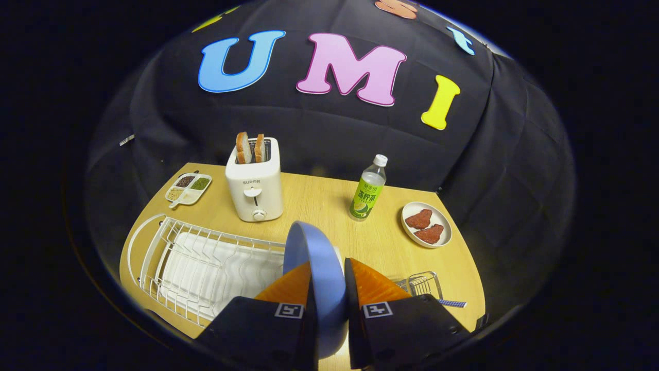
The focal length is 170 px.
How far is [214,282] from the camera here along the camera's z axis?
0.22 metres

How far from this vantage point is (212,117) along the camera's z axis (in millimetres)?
408

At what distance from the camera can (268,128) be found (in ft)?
1.60

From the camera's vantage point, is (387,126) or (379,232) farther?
(387,126)

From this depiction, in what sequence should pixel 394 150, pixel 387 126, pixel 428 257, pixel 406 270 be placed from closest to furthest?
pixel 406 270
pixel 428 257
pixel 387 126
pixel 394 150

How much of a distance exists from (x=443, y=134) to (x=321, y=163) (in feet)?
1.87

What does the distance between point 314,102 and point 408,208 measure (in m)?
0.49

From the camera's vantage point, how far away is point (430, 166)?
718mm

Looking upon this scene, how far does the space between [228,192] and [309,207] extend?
0.26 meters

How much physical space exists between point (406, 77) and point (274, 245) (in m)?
0.69

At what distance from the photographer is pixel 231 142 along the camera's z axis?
1.630ft

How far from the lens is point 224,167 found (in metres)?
0.53

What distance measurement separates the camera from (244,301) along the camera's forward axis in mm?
61

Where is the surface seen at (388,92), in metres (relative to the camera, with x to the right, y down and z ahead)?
(0.183, -0.388, 0.452)

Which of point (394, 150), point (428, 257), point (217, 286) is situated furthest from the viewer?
point (394, 150)

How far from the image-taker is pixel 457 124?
570 mm

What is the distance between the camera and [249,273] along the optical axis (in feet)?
0.87

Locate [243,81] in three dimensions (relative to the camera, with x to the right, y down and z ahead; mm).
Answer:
(-283, -395, 352)

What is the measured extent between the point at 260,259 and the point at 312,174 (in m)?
0.43

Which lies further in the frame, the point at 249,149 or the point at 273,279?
the point at 249,149

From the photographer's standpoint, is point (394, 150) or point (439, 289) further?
point (394, 150)

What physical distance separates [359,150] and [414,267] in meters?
0.48

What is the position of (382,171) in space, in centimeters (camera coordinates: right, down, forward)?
(10.8, -5.3, 36.4)
